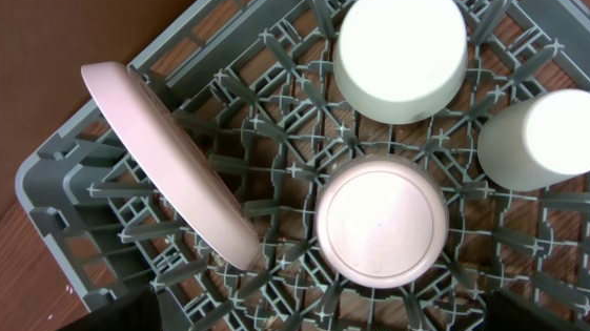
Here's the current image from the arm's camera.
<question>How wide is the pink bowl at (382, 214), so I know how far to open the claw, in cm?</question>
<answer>10.0 cm</answer>
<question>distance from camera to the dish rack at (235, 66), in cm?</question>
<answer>37.8 cm</answer>
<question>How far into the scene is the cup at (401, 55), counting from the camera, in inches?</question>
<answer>10.4 in</answer>
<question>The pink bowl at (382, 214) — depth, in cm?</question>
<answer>26.2 cm</answer>
